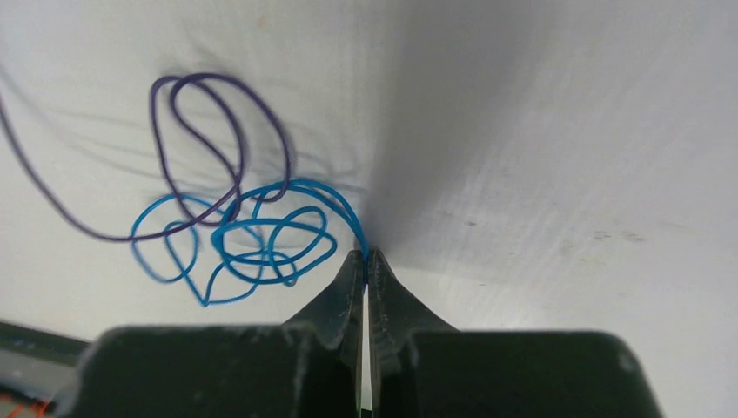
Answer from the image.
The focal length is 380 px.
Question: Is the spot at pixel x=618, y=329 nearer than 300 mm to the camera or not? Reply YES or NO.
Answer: YES

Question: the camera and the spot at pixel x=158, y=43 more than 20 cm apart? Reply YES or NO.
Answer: NO

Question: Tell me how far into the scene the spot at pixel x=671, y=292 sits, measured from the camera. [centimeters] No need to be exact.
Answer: 13 cm from the camera.

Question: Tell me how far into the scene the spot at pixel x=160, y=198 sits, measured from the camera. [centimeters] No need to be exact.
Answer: It's 15 cm away.

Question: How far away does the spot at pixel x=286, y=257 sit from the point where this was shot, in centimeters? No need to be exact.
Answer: Somewhere near 16 cm.

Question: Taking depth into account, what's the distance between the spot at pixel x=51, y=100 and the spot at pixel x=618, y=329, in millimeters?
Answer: My estimate is 231 mm.

